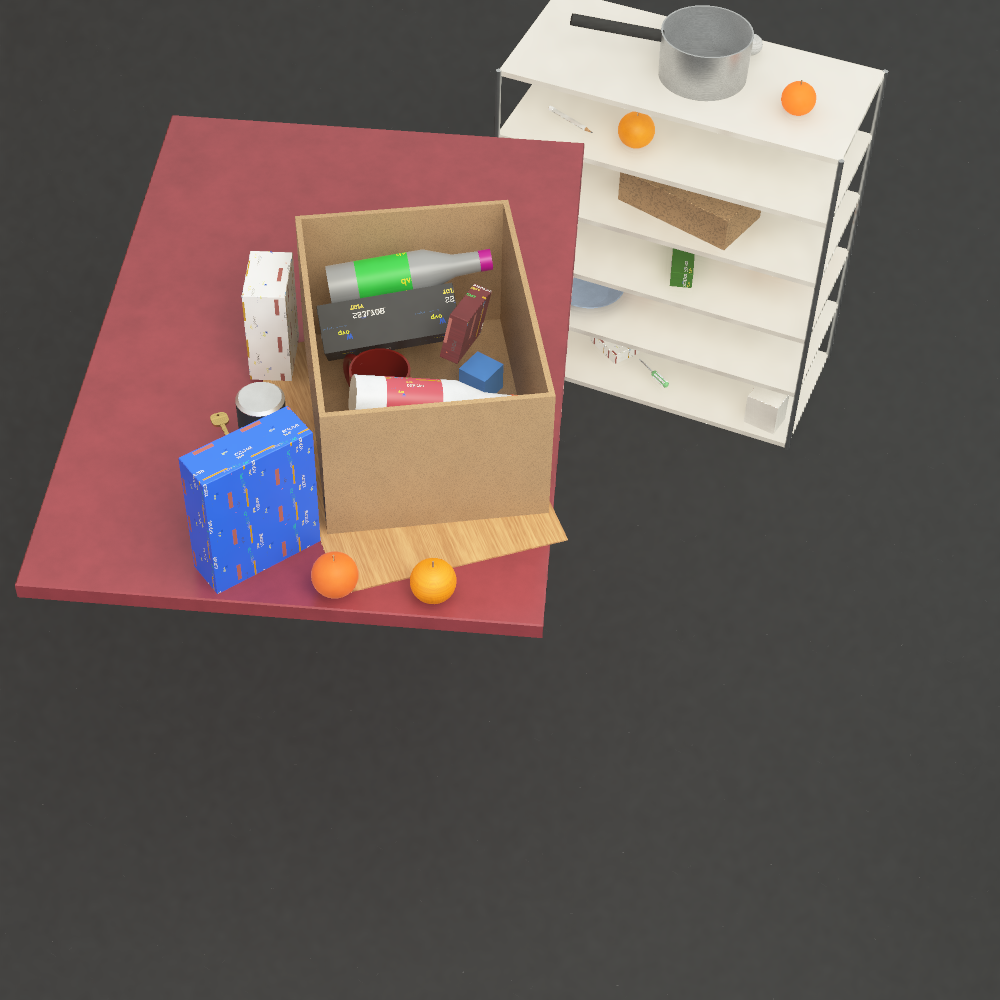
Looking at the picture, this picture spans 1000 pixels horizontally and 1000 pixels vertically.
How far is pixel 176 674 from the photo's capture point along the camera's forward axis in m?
3.488

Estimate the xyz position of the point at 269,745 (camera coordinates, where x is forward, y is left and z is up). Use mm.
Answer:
(3385, 410, -437)

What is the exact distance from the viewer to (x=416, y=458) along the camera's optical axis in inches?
96.84

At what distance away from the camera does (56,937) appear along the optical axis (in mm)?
3118

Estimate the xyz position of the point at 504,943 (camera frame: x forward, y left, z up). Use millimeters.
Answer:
(3128, -7, -729)

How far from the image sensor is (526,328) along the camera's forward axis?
2.563 m

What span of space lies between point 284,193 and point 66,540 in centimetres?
77.8

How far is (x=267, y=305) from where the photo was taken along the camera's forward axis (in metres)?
2.633

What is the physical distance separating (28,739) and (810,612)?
1464 millimetres

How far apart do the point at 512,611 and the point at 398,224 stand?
59.5cm

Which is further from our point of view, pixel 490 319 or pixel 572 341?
pixel 572 341

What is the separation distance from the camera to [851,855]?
3.257 metres

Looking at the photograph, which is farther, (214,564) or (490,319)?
(490,319)

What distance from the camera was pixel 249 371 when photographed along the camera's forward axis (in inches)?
107.37

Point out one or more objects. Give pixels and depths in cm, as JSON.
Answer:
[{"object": "box", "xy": [270, 315], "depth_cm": 264.7}]

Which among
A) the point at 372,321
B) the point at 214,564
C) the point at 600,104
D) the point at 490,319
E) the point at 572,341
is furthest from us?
the point at 572,341

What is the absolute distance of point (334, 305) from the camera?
103.37 inches

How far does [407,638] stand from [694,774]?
1.957 ft
